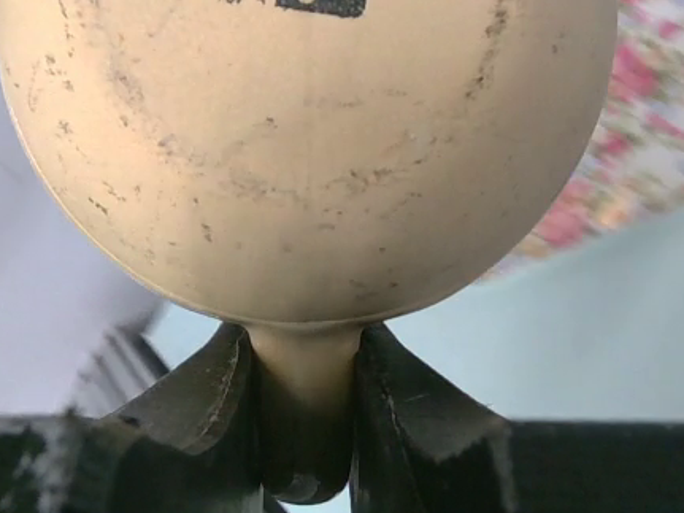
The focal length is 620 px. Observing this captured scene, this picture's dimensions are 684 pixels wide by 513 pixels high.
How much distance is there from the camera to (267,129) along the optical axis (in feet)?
0.26

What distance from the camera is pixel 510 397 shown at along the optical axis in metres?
0.42

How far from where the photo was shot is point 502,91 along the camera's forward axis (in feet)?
0.27

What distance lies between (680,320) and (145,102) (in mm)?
375

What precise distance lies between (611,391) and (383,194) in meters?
0.35

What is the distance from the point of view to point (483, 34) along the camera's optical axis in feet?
0.26

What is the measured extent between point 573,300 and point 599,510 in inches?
16.19

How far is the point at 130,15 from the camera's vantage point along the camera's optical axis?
76mm

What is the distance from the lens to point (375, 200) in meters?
0.08

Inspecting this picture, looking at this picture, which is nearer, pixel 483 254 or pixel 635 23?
pixel 483 254

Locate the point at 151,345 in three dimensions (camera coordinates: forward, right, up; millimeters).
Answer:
(718, -223, -104)

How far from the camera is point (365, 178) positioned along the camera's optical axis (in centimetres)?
8.1

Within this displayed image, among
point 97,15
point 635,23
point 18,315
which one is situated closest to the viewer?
point 97,15

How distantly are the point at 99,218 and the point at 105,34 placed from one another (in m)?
0.03

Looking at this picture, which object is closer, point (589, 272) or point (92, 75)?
point (92, 75)

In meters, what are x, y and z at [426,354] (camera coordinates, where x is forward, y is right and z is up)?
(0.473, 0.063, -0.074)

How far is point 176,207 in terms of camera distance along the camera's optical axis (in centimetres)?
8.2
